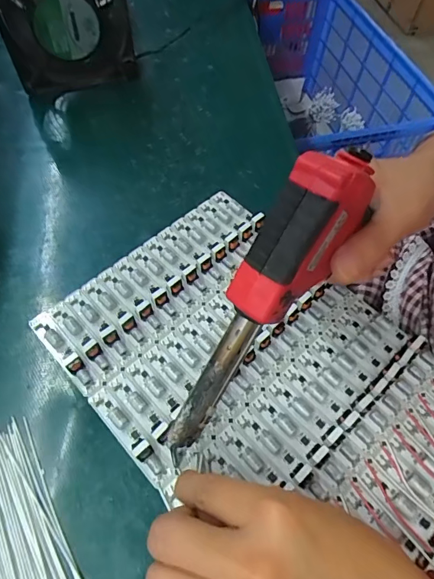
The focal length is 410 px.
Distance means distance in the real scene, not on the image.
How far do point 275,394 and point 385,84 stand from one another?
1.164m

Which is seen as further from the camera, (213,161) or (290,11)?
(290,11)

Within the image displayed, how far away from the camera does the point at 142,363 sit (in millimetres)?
283

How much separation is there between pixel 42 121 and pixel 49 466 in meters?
0.337

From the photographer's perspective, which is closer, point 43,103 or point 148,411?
point 148,411

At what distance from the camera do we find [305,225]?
7.25 inches

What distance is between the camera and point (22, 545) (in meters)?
0.227

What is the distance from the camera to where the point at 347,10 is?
1241 mm

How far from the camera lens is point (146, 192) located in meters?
0.365

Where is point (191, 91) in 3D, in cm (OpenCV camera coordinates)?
(-2.7, -20.9, 43.3)

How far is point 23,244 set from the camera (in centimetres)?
33.1

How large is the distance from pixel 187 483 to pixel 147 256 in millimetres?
176

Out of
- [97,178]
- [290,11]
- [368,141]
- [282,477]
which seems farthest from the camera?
[290,11]

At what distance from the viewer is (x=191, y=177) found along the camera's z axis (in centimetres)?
37.5

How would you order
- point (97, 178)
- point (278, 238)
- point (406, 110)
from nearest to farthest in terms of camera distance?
point (278, 238) < point (97, 178) < point (406, 110)

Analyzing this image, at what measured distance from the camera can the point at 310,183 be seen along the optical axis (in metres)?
0.183

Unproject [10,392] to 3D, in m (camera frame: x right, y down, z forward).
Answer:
(-0.137, 0.068, 0.271)

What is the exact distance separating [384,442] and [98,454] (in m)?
0.178

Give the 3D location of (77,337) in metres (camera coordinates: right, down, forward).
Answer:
(-0.100, 0.034, 0.292)

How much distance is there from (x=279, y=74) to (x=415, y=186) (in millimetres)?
1377

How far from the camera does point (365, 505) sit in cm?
23.9

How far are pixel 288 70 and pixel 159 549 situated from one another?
5.132 ft
